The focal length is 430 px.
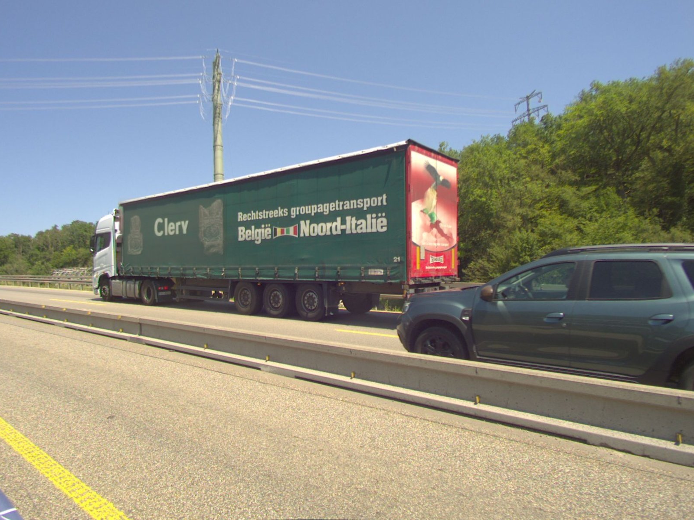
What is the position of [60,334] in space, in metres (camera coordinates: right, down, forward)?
(-6.69, 1.68, 9.63)

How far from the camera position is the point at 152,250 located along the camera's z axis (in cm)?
1576

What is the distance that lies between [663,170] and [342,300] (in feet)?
169

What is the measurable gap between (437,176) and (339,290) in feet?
11.4

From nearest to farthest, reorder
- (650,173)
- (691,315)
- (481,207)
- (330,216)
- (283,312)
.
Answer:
(691,315) → (481,207) → (330,216) → (283,312) → (650,173)

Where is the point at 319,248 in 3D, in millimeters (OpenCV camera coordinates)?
(-719, -268, 10850)

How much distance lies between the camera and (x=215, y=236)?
44.2ft

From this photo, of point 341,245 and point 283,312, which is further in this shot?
point 283,312

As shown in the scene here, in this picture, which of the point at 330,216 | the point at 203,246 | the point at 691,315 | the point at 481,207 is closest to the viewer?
the point at 691,315

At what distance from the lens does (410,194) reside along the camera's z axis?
9.30 m

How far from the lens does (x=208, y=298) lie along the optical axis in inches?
546

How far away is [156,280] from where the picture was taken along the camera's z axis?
17996 millimetres

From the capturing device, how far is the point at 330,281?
10.6 m

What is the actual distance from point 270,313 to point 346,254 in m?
3.06

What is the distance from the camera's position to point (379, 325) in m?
10.6

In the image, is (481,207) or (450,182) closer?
(450,182)

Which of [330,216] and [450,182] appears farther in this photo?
[330,216]

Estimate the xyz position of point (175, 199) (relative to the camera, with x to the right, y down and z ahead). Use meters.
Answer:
(-6.01, -2.05, 14.80)

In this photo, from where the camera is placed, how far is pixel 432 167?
357 inches

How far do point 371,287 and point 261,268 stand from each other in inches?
143

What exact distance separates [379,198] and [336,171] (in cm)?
142

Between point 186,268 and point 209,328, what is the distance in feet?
16.2

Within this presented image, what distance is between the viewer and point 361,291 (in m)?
10.1
